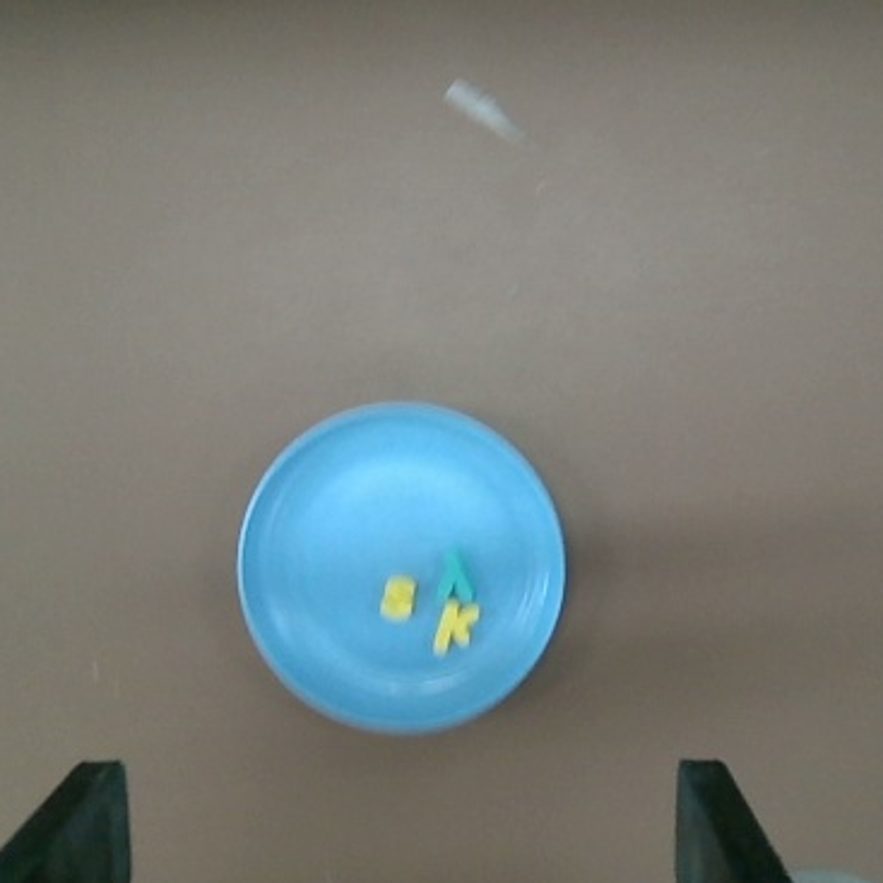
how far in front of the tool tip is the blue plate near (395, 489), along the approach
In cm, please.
About 41.3 centimeters.
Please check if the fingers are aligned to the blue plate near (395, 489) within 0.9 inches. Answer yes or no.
No
